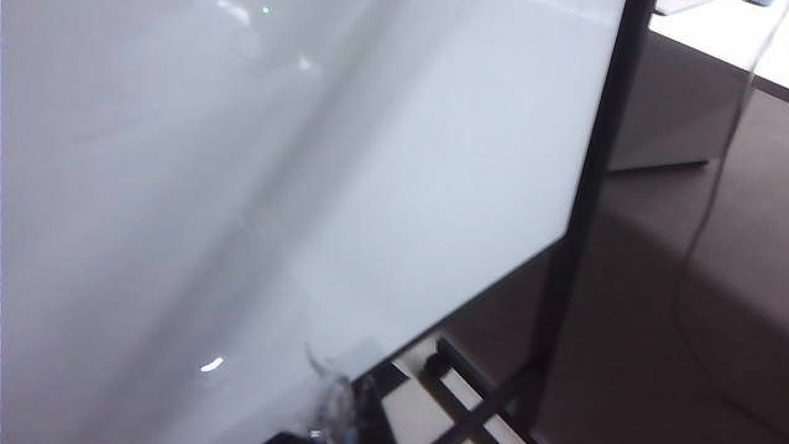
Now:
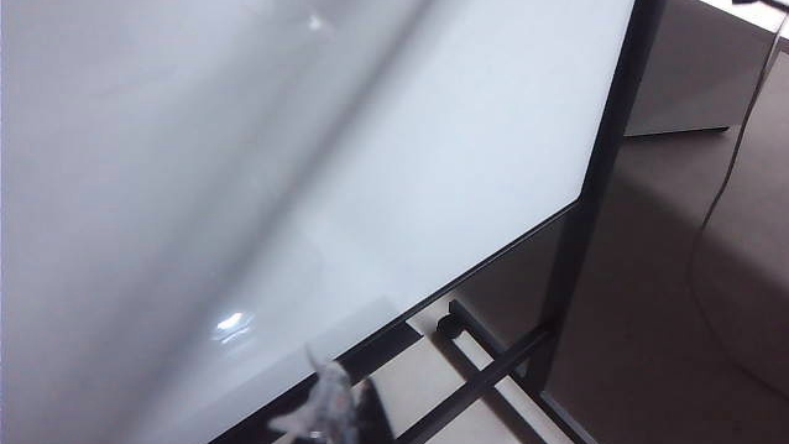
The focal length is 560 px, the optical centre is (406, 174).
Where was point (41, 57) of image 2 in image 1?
[28, 100]
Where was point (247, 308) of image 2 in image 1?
[235, 352]
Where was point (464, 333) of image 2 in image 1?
[452, 372]
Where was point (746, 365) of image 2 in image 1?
[735, 400]
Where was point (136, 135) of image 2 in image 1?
[122, 177]
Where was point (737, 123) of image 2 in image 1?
[717, 157]
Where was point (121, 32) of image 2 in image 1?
[110, 75]
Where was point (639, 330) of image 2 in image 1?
[628, 366]
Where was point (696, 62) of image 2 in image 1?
[675, 98]
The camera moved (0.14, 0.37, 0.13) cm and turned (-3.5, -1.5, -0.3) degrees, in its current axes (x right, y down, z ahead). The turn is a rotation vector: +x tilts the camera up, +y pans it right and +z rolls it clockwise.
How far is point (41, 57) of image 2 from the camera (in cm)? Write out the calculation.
Match in image 1: (28, 100)
Lens distortion: small
Corrected for the turn = (28, 100) rotated by (3.5, 1.5, 0.3) degrees = (46, 65)
Disparity in y = 65 - 57 = 8 px, too small to triangulate
Depth ≈ 27.7 cm
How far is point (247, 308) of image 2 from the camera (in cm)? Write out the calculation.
Match in image 1: (235, 352)
Lens distortion: small
Corrected for the turn = (235, 352) rotated by (3.5, 1.5, 0.3) degrees = (253, 313)
Disparity in x = 253 - 247 = 6 px, too small to triangulate
Depth ≈ 47.2 cm
